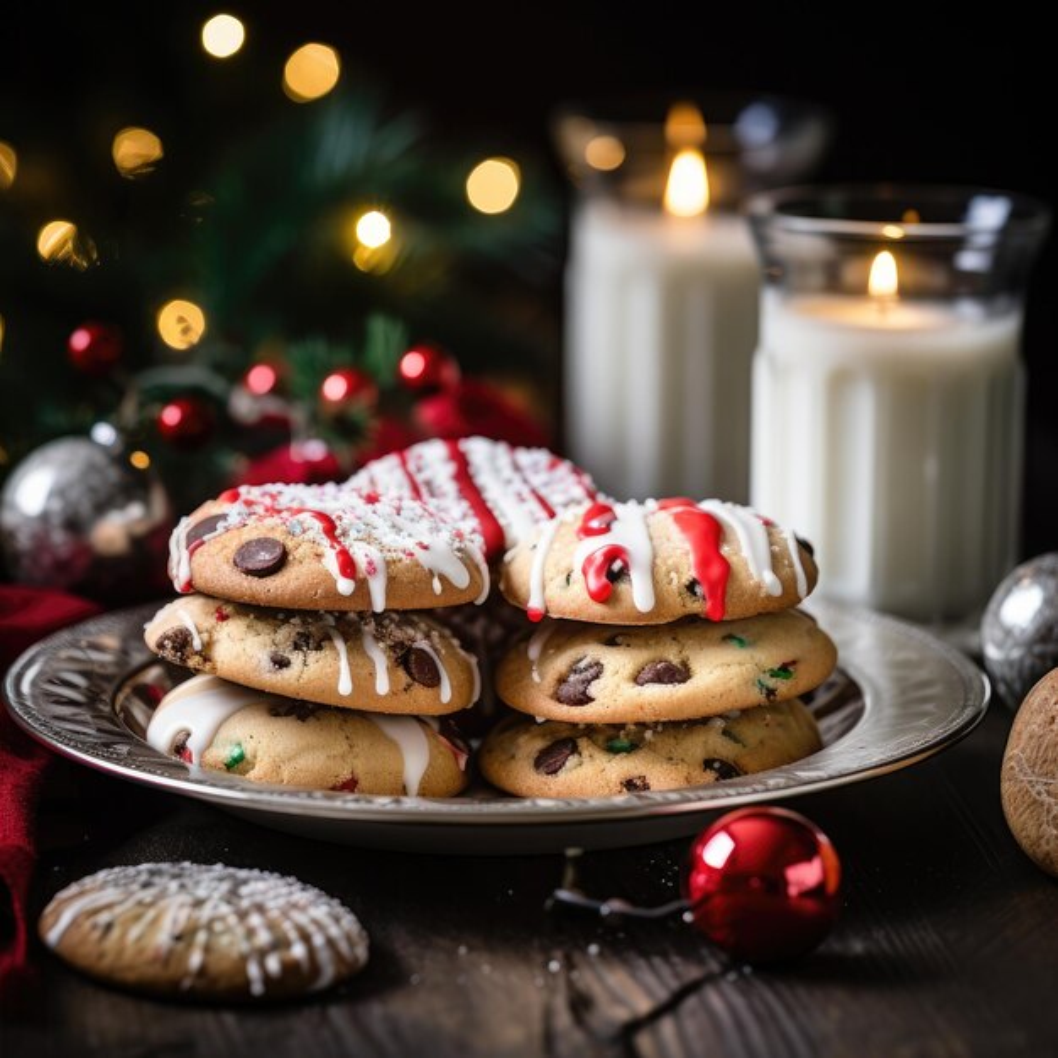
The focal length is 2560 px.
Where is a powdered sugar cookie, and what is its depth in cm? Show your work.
Position in the image: (205, 933)
Opposite edges: (43, 920), (367, 943)
Apparent size = √((367 - 43)² + (943 - 920)²) = 325 px
Actual size ≈ 6.5 cm
Distance = focal length · actual size / apparent size = 2560 · 6.5 / 325 = 51.2 cm
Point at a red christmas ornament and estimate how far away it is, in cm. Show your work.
Position in the image: (764, 884)
Opposite edges: (705, 830), (820, 940)
Apparent size = √((820 - 705)² + (940 - 830)²) = 159 px
Actual size ≈ 3.2 cm
Distance = focal length · actual size / apparent size = 2560 · 3.2 / 159 = 51.5 cm
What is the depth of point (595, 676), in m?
0.575
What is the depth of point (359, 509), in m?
0.593
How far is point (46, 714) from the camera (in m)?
0.586
